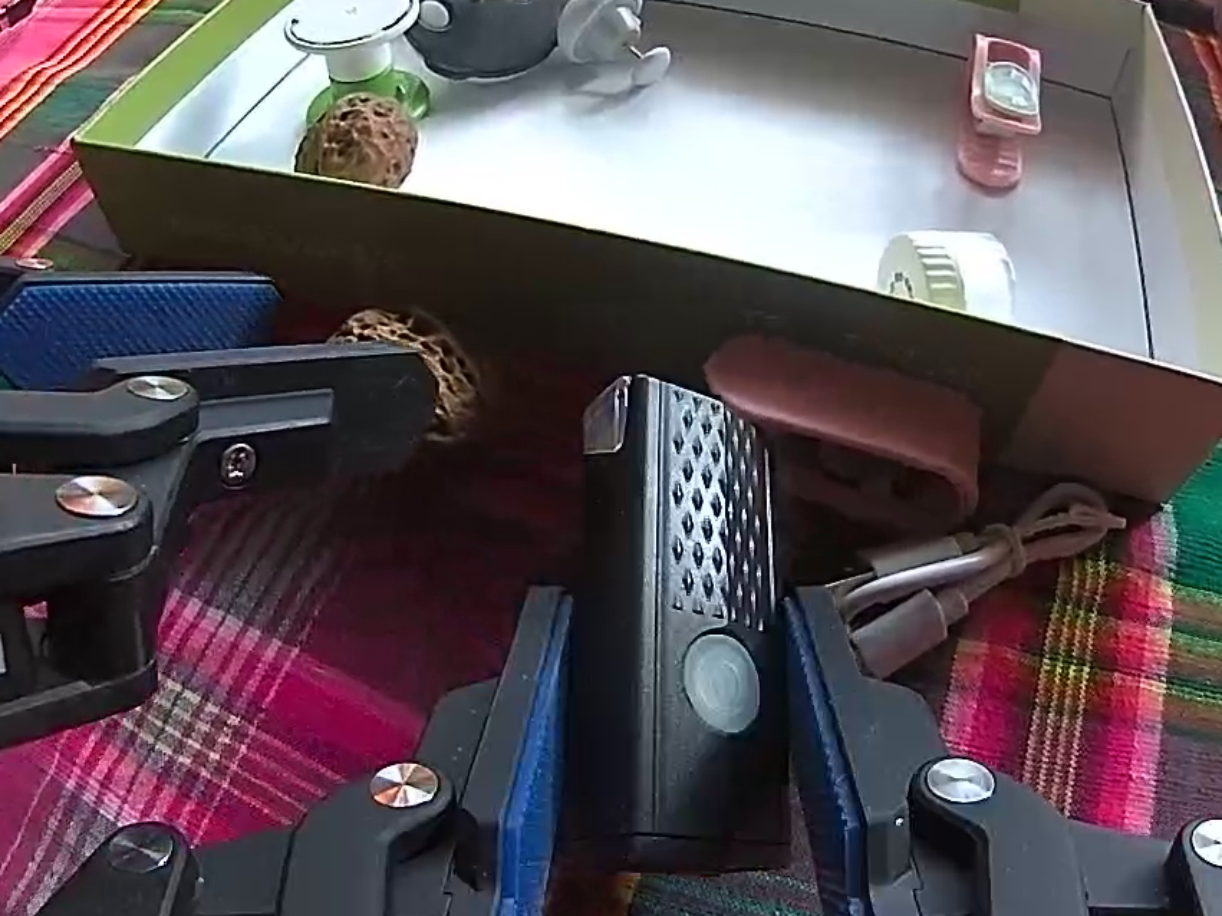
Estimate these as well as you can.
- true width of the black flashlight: 0.027m
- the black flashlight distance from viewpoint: 0.107m
